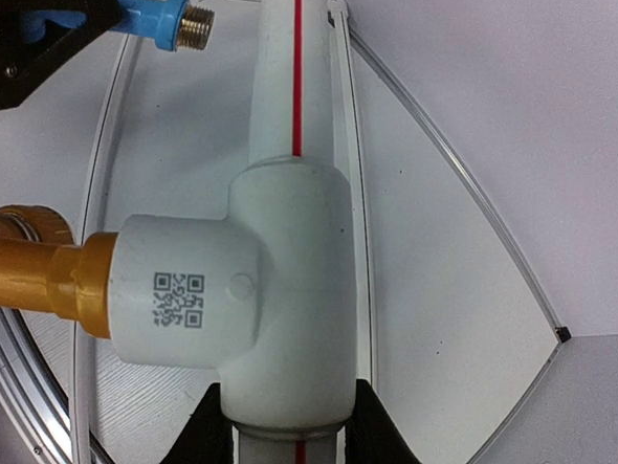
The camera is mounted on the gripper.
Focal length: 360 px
In the plane at right angles to the fingers, the tool must move to align with the white fitting at (272,131) by 1 centimeter left and 7 centimeters up.
Projected onto the approach axis, the distance from the fingertips to the white fitting at (272,131) comes to 3 centimeters.
